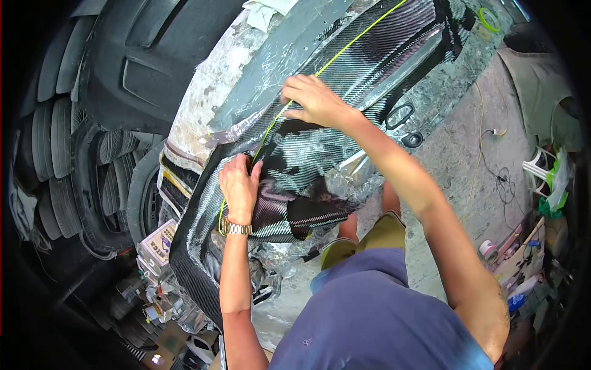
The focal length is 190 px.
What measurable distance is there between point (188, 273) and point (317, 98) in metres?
0.603

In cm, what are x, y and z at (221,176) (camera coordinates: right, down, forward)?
(-16.9, -3.7, 38.9)

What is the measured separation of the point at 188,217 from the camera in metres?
0.461

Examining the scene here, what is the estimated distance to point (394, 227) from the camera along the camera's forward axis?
66.0cm

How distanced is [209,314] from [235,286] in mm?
295

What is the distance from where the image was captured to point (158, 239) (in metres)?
0.613

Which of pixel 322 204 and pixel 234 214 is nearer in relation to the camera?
pixel 234 214

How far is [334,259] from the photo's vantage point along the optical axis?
2.362 ft

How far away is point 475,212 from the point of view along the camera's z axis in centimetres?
106.5

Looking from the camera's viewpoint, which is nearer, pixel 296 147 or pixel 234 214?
pixel 234 214

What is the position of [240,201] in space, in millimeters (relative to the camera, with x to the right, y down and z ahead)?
(-118, 15, 368)

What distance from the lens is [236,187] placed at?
0.366m

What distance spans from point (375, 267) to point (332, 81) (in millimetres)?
514

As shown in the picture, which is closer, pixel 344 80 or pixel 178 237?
pixel 344 80

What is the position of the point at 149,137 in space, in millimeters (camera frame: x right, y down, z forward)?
(-1334, -506, 1248)

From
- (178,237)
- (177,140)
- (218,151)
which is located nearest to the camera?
(218,151)

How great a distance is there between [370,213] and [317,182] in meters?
0.916

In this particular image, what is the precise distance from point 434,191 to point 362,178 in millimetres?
229

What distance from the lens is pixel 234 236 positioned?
14.03 inches

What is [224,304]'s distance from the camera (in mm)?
318

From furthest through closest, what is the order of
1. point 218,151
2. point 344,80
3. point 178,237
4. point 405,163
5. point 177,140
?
point 177,140, point 178,237, point 218,151, point 344,80, point 405,163

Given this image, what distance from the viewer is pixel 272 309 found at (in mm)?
1907

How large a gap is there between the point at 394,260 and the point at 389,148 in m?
0.381
